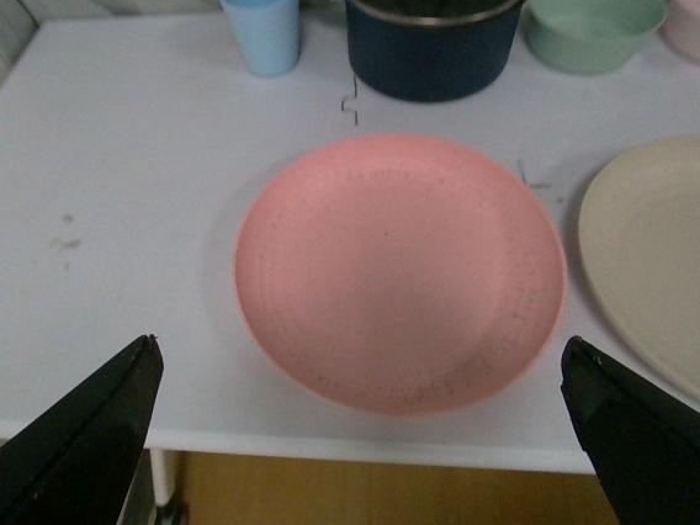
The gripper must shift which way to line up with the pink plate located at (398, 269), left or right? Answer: right
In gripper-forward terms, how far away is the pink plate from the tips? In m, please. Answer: 0.228 m
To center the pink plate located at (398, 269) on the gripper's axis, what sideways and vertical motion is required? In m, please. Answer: 0.061 m right, then 0.136 m down
